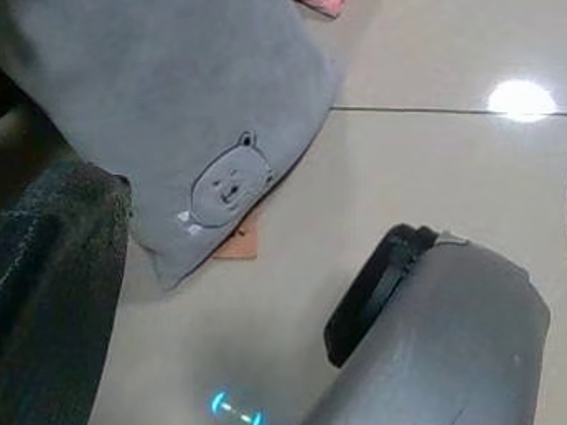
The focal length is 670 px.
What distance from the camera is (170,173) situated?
0.514m

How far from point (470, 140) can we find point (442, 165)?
3.9 centimetres

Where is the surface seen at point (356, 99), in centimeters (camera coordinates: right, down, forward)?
(7.3, -11.2, 65.5)

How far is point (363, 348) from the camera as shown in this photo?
0.190 metres

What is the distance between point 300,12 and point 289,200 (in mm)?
202

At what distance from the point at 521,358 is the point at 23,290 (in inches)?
6.35

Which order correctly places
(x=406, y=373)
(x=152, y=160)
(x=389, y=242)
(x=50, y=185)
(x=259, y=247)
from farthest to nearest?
1. (x=259, y=247)
2. (x=152, y=160)
3. (x=389, y=242)
4. (x=406, y=373)
5. (x=50, y=185)

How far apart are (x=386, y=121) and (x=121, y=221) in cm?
57.0

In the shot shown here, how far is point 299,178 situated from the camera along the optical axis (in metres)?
0.637

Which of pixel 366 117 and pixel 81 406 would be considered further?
pixel 366 117

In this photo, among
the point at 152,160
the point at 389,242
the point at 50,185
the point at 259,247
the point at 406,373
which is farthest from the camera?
the point at 259,247

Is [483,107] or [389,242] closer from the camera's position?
[389,242]

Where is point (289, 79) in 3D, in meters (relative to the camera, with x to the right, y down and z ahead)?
(0.005, -0.114, 0.566)

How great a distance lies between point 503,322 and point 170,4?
0.313 metres

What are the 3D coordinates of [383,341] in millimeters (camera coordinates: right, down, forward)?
(27, 35, 188)

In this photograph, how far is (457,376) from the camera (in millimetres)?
179

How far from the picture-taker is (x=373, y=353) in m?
0.185

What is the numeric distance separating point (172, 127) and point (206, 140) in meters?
0.037

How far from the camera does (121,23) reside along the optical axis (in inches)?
16.23

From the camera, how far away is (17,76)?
0.417m

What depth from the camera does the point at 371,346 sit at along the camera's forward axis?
18.8 cm

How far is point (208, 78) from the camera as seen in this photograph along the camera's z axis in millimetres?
481

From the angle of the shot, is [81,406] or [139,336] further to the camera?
[139,336]
